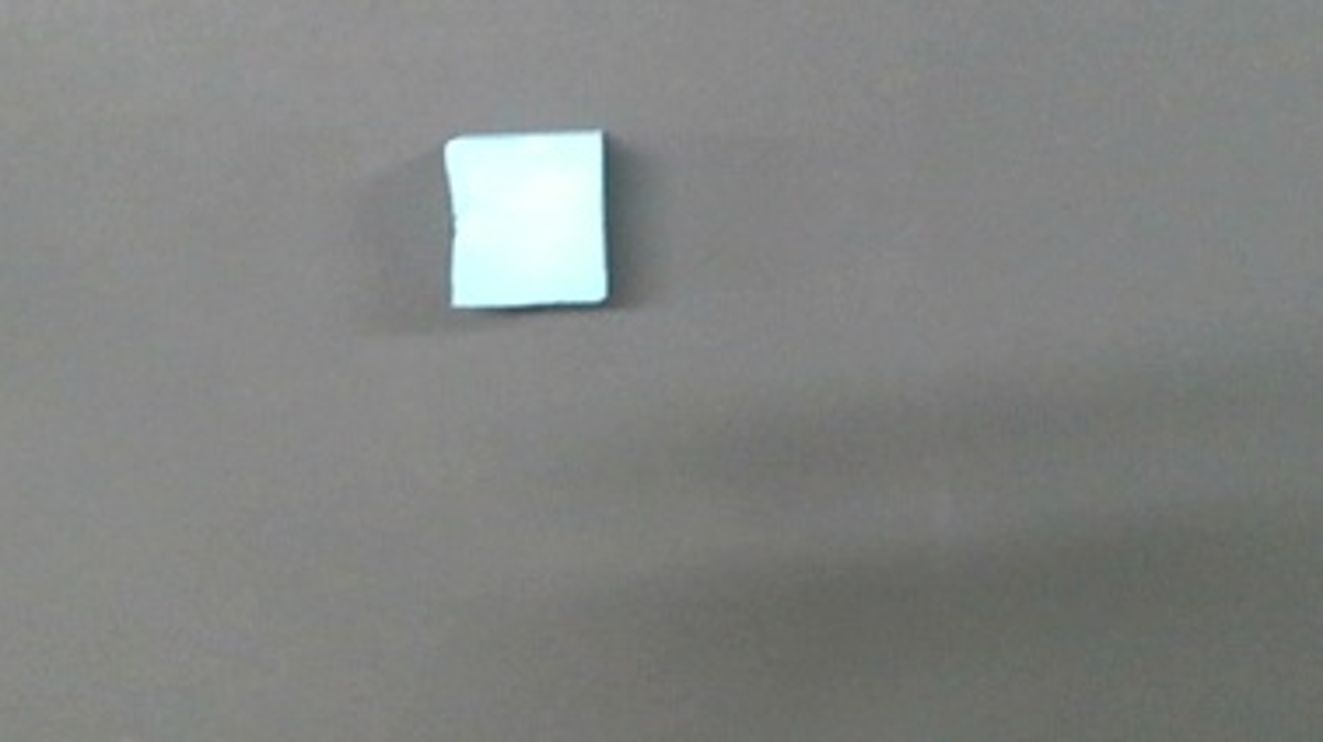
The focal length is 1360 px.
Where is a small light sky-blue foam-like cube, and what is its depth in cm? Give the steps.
Pixel: (523, 187)
Edge pixels: (524, 133), (530, 304)
Apparent size = √((530 − 524)² + (304 − 133)²) = 171 px
Actual size ≈ 6.5 cm
Distance from the camera = focal length × actual size / apparent size = 1360 × 6.5 / 171 = 51.7 cm
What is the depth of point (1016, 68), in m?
0.55
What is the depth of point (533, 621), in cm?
60.6
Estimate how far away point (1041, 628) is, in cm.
60.6
